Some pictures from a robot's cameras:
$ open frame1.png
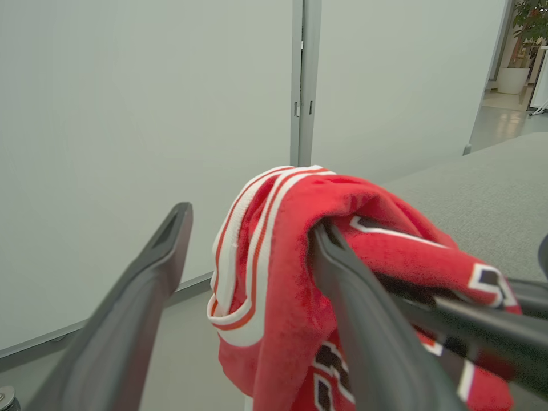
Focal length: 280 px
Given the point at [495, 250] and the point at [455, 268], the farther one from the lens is the point at [495, 250].
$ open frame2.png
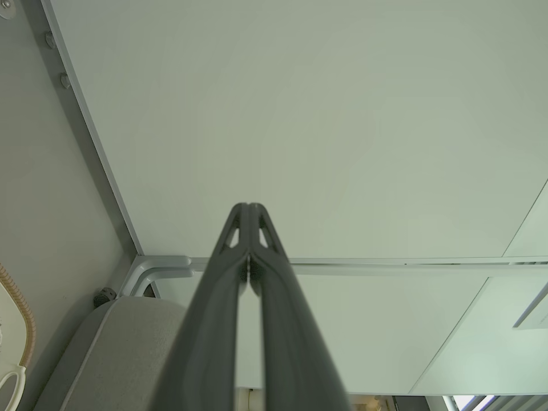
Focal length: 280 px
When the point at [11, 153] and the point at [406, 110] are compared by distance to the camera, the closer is the point at [11, 153].
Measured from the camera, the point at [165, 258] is 890 millimetres away.
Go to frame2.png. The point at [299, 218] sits 802 millimetres from the camera.
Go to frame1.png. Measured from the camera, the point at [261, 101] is 642 millimetres away.
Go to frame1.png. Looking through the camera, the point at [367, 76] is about 807 millimetres away.
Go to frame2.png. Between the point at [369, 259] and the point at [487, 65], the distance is 570 millimetres.
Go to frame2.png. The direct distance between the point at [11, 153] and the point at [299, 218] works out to 679 millimetres.
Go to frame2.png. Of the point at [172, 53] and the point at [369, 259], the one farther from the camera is the point at [369, 259].
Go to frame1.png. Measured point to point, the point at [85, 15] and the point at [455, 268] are 561 millimetres apart.
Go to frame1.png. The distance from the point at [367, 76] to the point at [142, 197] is 685 millimetres.
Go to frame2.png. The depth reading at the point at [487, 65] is 559 millimetres.
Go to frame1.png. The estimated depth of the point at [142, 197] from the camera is 561 millimetres.
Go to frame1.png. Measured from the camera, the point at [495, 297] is 96 millimetres away.
